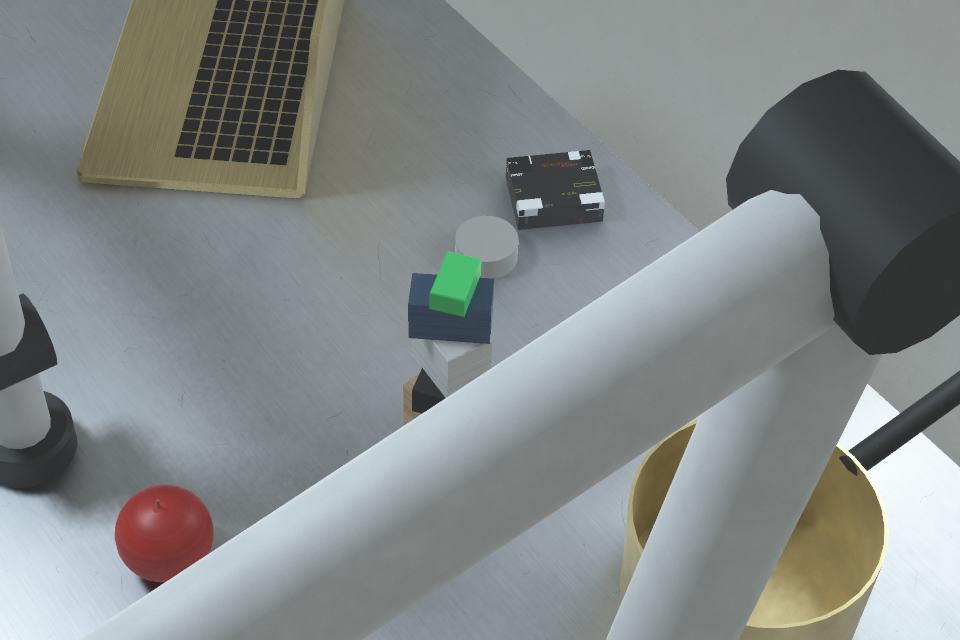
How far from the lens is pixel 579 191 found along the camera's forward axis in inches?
67.68

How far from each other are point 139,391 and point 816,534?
1.977ft

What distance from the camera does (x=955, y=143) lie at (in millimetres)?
2983

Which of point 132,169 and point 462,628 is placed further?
point 132,169

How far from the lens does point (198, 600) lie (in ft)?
2.601

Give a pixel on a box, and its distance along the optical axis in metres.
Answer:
(554,189), 1.720 metres

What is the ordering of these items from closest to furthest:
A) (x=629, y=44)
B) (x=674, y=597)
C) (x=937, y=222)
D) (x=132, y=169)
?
(x=937, y=222)
(x=674, y=597)
(x=132, y=169)
(x=629, y=44)

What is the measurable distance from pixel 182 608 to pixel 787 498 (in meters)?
0.332

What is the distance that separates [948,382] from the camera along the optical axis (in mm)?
1442

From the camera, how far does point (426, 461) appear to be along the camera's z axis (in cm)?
80.0

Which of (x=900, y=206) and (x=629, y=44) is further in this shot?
(x=629, y=44)

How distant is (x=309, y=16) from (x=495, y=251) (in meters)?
0.399

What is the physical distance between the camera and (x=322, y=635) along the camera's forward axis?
796 mm

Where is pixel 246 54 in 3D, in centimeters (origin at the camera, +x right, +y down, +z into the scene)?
(-24.3, -27.7, 186.1)

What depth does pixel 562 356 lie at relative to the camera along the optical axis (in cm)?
81.0

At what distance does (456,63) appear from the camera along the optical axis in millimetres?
1878

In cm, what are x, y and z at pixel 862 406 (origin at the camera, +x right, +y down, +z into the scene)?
(34.1, 7.7, 159.2)

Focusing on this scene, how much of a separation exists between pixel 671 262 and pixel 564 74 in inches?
89.85
